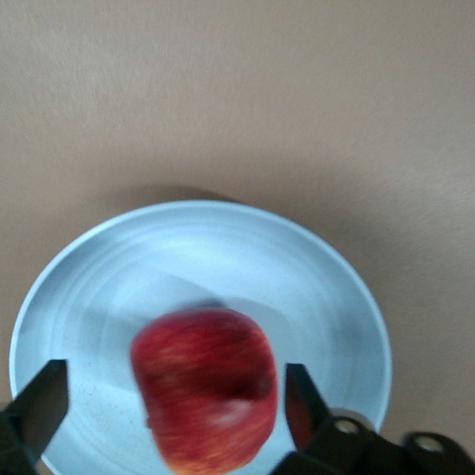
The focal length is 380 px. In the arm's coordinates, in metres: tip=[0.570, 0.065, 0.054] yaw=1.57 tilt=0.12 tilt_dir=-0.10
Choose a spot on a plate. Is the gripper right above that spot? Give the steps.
Plate: at (159, 259)
Spot straight below the gripper: (178, 377)
Error right in the picture ≈ -0.012 m
Error up in the picture ≈ 0.043 m
Picture right, in the arm's axes = (cos(yaw), sin(yaw)) = (cos(1.57), sin(1.57)) = (0.001, 1.000)
Picture up, in the arm's axes = (-sin(yaw), cos(yaw)) = (-1.000, 0.001)
Move = error right · picture right + error up · picture up = -0.012 · (0.001, 1.000) + 0.043 · (-1.000, 0.001) = (-0.043, -0.012) m
Target = tip + move = (0.570, 0.065) + (-0.043, -0.012) = (0.527, 0.053) m
Distance to move = √((-0.043)² + (-0.012)²) = 0.045 m
Lined up (within 0.02 m)? 0.045 ≥ 0.02, so no
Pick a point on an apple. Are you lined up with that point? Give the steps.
Apple: at (203, 361)
Spot straight below the gripper: (178, 377)
Error right in the picture ≈ 0.011 m
Error up in the picture ≈ 0.007 m
Picture right, in the arm's axes = (cos(yaw), sin(yaw)) = (cos(1.57), sin(1.57)) = (0.001, 1.000)
Picture up, in the arm's axes = (-sin(yaw), cos(yaw)) = (-1.000, 0.001)
Move = error right · picture right + error up · picture up = 0.011 · (0.001, 1.000) + 0.007 · (-1.000, 0.001) = (-0.007, 0.011) m
Target = tip + move = (0.570, 0.065) + (-0.007, 0.011) = (0.563, 0.076) m
Distance to move = √((-0.007)² + 0.011²) = 0.013 m
Lined up (within 0.02 m)? 0.013 < 0.02, so yes
